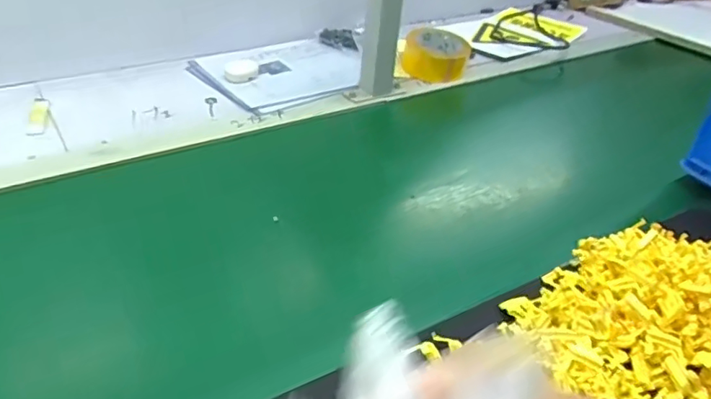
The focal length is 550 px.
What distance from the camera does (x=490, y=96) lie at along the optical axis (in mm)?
1214

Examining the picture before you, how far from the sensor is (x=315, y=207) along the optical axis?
990mm

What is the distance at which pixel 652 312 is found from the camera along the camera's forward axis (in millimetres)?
442

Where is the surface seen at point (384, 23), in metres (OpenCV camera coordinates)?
(0.041, -0.248, 0.777)

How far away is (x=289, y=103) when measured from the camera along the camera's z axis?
2.646 ft

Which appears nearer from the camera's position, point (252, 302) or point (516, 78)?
point (252, 302)

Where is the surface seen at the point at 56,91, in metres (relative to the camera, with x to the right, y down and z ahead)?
(-0.436, -0.158, 0.807)

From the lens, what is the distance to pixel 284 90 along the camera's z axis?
841 millimetres

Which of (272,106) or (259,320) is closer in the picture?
(272,106)

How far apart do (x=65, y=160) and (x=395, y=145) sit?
1.705 ft

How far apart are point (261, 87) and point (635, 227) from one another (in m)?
0.56

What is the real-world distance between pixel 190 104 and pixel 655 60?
0.94 metres

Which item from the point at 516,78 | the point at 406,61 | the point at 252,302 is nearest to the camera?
the point at 406,61

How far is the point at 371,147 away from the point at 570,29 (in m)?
0.50

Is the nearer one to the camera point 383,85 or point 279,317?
point 383,85

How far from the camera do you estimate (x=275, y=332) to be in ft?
3.49

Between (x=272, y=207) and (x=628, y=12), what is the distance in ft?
3.07

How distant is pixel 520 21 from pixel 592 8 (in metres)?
0.18

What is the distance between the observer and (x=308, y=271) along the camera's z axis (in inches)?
40.97

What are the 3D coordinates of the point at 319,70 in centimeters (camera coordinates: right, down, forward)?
(-5.8, -21.0, 90.1)

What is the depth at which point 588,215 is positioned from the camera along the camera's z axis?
1.72m

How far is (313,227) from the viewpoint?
1.01 meters

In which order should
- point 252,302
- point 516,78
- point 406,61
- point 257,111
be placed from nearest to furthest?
1. point 257,111
2. point 406,61
3. point 252,302
4. point 516,78
